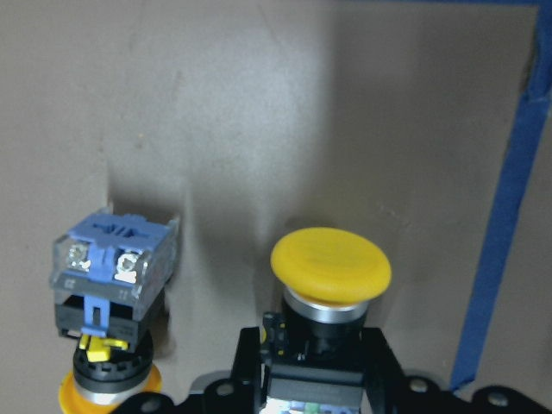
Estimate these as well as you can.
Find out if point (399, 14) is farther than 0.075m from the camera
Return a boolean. true
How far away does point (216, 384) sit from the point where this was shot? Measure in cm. approximately 11.3cm
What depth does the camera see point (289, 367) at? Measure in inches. approximately 5.1in
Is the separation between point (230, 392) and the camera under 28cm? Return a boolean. true
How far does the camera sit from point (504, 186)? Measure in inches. approximately 5.5in
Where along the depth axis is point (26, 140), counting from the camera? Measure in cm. approximately 15.0cm
